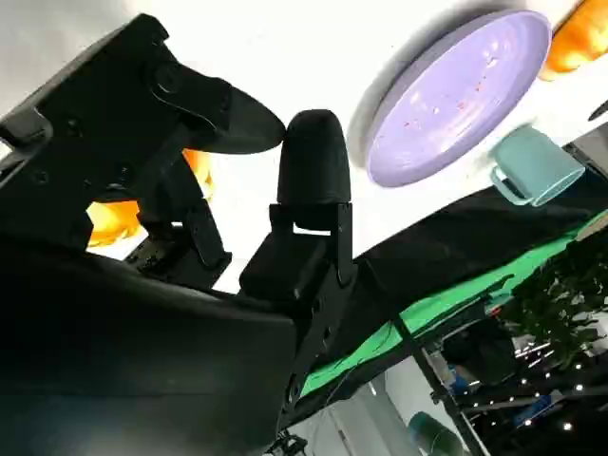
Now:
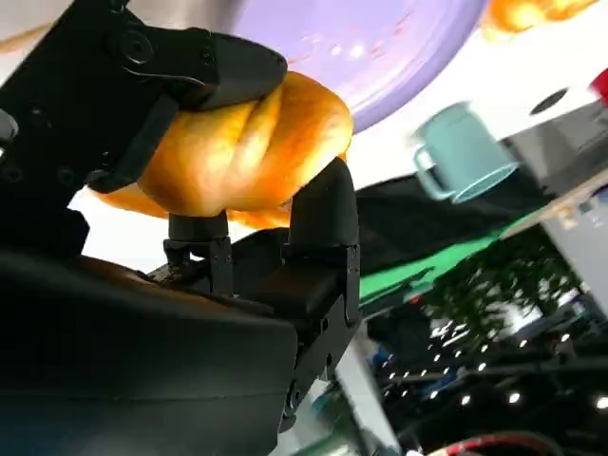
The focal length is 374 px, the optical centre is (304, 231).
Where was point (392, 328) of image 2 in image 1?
[472, 348]
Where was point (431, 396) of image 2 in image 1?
[525, 424]
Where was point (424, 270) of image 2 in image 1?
[502, 279]
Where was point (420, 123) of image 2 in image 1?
[492, 146]
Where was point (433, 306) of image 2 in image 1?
[511, 323]
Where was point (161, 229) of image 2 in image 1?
hidden
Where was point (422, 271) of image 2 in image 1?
[500, 280]
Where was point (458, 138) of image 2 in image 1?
[527, 154]
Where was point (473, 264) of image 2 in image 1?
[550, 273]
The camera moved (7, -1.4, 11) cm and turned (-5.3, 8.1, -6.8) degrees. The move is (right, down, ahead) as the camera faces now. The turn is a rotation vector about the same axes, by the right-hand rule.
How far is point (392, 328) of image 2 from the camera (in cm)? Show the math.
Match in image 1: (472, 348)
Lens distortion: small
With the camera's turn undone = (472, 348) rotated by (5.3, -8.1, 6.8) degrees = (397, 321)
Shift in y = 321 − 328 = -7 px, too small to triangulate
Estimated depth ≈ 301.5 cm
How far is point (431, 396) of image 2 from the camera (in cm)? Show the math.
Match in image 1: (525, 424)
Lens distortion: small
With the camera's turn undone = (525, 424) rotated by (5.3, -8.1, 6.8) degrees = (432, 391)
Shift in y = 391 − 396 = -5 px, too small to triangulate
Estimated depth ≈ 533.3 cm
